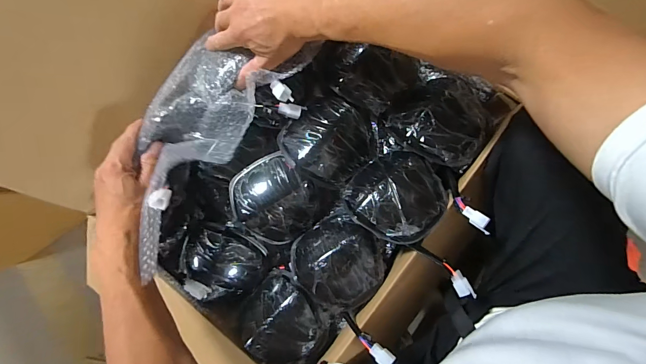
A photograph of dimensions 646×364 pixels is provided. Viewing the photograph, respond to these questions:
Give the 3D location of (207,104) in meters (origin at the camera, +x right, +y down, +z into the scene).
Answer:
(-0.149, -0.100, 0.456)

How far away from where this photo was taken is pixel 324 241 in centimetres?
48.9

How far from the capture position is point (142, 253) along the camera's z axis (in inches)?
15.64

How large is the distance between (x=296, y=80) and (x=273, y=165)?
130 millimetres

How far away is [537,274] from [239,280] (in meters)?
0.418

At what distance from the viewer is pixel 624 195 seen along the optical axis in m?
0.212

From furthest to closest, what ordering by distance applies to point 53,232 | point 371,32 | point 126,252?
point 53,232 > point 126,252 > point 371,32

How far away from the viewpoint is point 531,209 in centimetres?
41.6

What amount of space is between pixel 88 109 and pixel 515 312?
0.603 m

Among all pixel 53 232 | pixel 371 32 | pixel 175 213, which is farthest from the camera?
pixel 53 232

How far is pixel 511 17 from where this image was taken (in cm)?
25.8

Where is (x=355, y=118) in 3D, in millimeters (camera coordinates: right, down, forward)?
(46, -89, 489)

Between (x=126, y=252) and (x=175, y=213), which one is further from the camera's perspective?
(x=175, y=213)

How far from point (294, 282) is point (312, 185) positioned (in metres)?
0.141

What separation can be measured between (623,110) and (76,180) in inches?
24.25

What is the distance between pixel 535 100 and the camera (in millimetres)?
262

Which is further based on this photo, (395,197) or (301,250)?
(301,250)

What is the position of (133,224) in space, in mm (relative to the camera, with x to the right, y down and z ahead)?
(-224, 50, 415)

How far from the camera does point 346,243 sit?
470 millimetres

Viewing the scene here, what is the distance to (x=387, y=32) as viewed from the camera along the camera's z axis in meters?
0.334

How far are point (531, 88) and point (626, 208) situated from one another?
0.346 ft

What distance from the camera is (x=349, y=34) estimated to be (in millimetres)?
361
